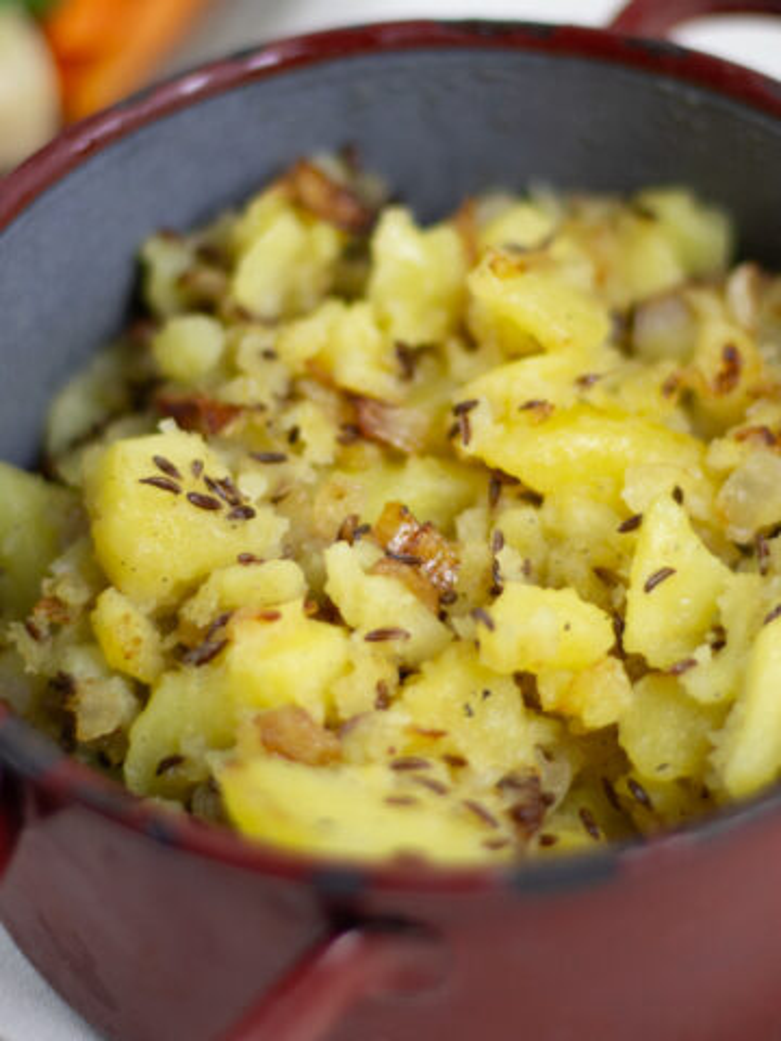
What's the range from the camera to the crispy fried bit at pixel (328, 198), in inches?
Roughly 13.9 in

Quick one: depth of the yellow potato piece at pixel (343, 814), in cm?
Roughly 25.3 cm

